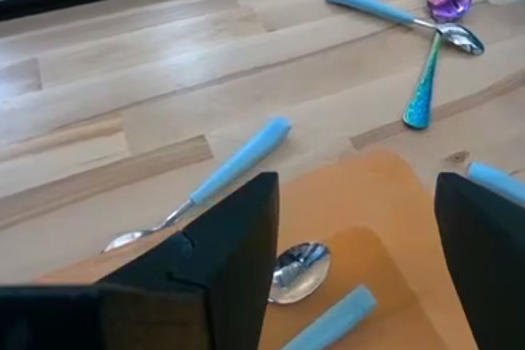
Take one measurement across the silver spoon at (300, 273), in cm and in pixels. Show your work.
True span ~ 3.4 cm
Edge pixels: (294, 302), (308, 242)
Apparent span = sqrt((308 - 294)**2 + (302 - 242)**2) = 62 px
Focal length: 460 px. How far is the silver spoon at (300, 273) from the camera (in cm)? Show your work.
Depth = focal length * true span / apparent span = 460 * 3.4 / 62 = 25.2 cm
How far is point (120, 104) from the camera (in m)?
0.350
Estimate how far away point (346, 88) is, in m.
0.378
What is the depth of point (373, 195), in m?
0.314
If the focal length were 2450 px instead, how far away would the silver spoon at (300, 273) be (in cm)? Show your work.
Depth = focal length * true span / apparent span = 2450 * 3.4 / 62 = 134.4 cm
